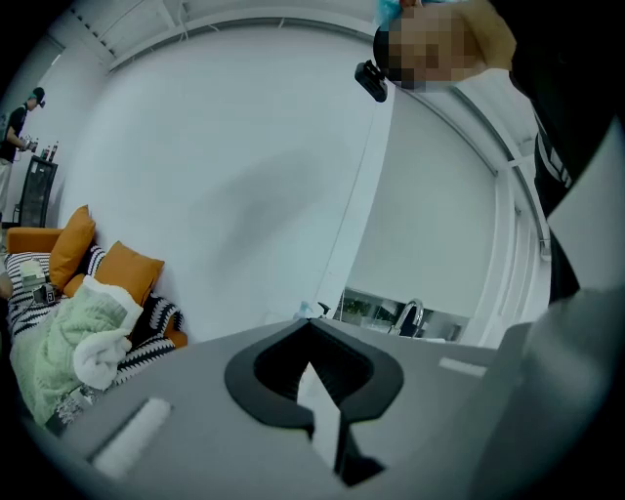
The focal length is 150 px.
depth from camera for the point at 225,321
Around 505 millimeters.
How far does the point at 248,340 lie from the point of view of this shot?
Around 73 millimeters.
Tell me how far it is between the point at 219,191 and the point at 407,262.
Around 979 millimeters.
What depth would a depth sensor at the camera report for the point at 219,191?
Around 486 millimeters.
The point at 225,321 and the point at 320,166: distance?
Around 711 millimeters.
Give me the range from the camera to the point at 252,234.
Around 504 millimeters.
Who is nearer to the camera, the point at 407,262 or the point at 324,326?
The point at 324,326.
